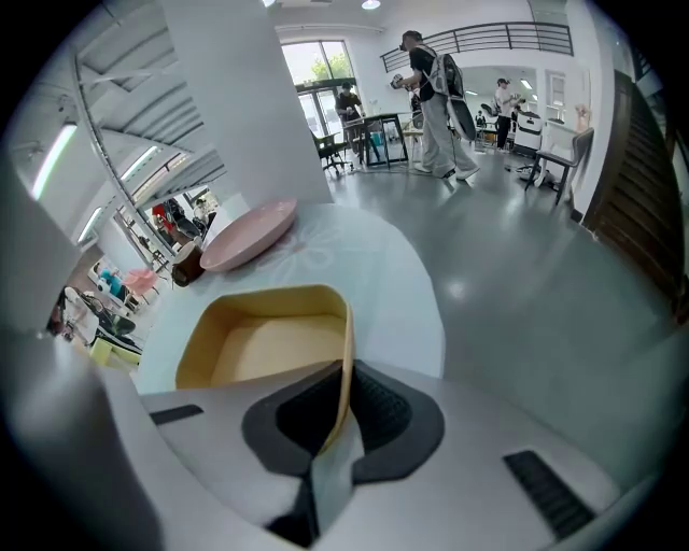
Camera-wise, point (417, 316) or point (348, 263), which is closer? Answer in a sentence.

Looking at point (417, 316) and point (348, 263), what sits nearer the lens is point (417, 316).

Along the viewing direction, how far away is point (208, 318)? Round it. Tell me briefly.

Point (208, 318) lies at roughly 14 cm from the camera.

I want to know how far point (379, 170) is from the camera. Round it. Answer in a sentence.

The distance from the camera to point (379, 170) comes out to 213 cm.

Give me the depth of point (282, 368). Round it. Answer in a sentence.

From where the picture was taken, point (282, 368) is about 13 cm away.

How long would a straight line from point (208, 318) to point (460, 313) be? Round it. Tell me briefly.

The 3D distance between point (208, 318) and point (460, 313) comes to 84 cm.

